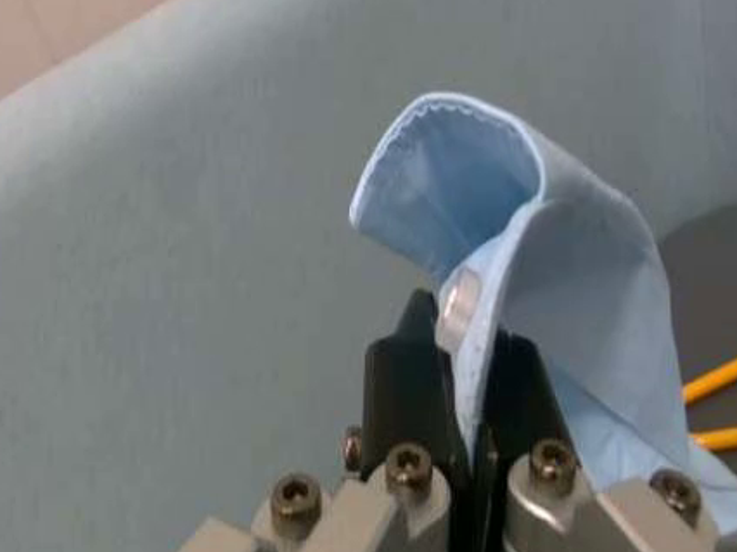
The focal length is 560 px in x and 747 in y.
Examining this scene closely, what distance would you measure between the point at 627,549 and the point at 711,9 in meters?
0.650

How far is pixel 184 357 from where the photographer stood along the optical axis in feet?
1.390

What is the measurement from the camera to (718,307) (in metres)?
0.525

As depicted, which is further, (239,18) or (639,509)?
(239,18)

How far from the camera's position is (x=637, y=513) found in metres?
0.076

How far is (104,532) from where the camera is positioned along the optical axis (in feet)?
1.360

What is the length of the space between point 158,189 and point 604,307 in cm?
32.8

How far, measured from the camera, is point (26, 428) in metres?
0.383

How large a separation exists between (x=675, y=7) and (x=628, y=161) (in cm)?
12.3

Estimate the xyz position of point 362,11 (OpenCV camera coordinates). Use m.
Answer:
(-0.005, -0.150, 0.440)

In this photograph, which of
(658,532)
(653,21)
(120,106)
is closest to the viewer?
(658,532)

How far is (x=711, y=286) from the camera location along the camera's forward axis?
54.5 cm

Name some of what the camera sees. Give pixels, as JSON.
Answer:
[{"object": "shirt collar", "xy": [519, 217]}]

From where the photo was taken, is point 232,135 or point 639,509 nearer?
point 639,509

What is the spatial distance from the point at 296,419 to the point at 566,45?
365 mm

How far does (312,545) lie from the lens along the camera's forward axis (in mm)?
74

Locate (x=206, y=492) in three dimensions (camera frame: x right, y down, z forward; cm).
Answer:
(-13.0, 13.0, 44.6)

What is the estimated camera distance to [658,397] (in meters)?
0.157
